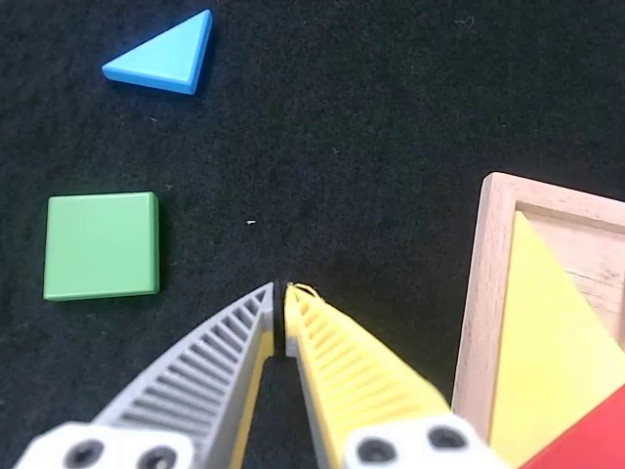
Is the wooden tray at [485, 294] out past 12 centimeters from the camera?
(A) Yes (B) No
A
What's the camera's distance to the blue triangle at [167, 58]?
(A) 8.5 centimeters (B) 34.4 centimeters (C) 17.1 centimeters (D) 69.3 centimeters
C
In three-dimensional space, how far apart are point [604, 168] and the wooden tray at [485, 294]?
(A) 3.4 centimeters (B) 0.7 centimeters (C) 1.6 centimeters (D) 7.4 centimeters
D
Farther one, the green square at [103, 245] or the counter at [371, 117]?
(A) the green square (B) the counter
B
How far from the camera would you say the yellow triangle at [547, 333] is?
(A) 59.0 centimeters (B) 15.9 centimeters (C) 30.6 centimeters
B
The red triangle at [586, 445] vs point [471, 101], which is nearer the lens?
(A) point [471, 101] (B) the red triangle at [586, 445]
B
